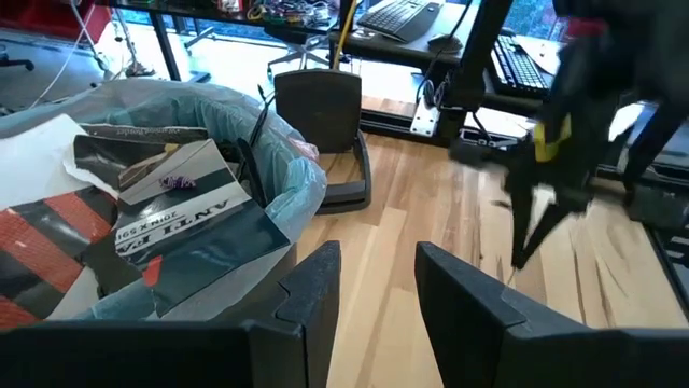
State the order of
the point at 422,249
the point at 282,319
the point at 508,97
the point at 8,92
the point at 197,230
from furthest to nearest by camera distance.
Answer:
the point at 8,92 > the point at 508,97 > the point at 197,230 > the point at 422,249 > the point at 282,319

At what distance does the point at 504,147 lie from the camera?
0.73 metres

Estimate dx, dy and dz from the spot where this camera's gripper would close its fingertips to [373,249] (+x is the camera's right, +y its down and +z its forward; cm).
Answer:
(3.1, 6.4, 45.0)

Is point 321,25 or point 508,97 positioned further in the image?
point 321,25

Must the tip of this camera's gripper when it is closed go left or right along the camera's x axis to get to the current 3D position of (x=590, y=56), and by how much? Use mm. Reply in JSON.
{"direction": "right", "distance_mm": 180}

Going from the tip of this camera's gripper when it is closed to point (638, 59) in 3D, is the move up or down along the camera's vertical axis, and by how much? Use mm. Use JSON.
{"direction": "up", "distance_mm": 109}

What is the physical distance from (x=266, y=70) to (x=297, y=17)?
120.4 centimetres

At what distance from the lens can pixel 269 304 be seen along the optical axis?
6.6cm

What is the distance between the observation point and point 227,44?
360.3 centimetres

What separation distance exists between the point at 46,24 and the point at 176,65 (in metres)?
1.21

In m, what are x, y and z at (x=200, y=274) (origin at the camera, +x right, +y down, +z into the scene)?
(-0.074, 0.038, 0.174)

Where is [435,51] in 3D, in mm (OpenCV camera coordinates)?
(268, -446, 1055)

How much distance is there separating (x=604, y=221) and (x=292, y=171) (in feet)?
2.08

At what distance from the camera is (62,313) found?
8.79 inches

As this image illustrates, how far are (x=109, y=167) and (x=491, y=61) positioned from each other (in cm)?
115.5

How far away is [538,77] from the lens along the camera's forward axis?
1.04 metres

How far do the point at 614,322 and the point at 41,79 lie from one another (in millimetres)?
4109

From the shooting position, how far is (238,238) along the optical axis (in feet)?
0.65

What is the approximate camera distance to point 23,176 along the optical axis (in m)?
0.23

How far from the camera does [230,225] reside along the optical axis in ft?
0.68

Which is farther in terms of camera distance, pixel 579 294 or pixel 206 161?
pixel 579 294

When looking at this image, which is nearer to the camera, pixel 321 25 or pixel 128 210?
pixel 128 210

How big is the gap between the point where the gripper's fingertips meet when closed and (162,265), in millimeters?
127

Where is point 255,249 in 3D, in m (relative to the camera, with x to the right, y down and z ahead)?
(-0.049, 0.028, 0.187)

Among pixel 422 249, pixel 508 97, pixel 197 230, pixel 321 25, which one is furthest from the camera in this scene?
pixel 321 25

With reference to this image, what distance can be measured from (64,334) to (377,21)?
1.32 m

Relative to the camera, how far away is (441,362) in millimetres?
83
